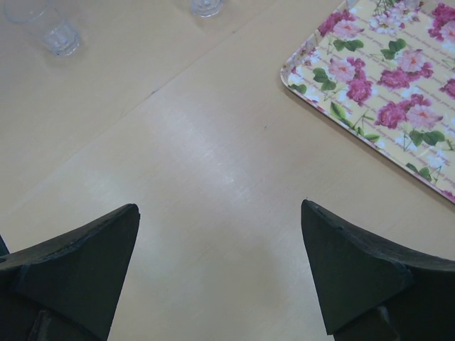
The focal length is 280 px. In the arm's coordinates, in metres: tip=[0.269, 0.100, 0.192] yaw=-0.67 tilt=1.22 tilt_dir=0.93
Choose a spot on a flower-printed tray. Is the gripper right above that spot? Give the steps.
Flower-printed tray: at (375, 69)
Spot straight below the gripper: (238, 242)
Offset right in the picture ~ 0.175 m
Offset up in the picture ~ 0.204 m
Picture right, in the arm's axes = (cos(yaw), sin(yaw)) = (cos(-0.67), sin(-0.67)) = (0.784, -0.621)
Picture up, in the arm's axes = (-sin(yaw), cos(yaw)) = (0.621, 0.784)
Move = offset right * picture right + offset up * picture up = 0.175 * (0.784, -0.621) + 0.204 * (0.621, 0.784) = (0.264, 0.051) m
New position = tip + move = (0.269, 0.100) + (0.264, 0.051) = (0.533, 0.151) m
Distance to move = sqrt(0.264**2 + 0.051**2) = 0.269 m
Lined up (within 0.02 m)? 0.269 >= 0.02, so no
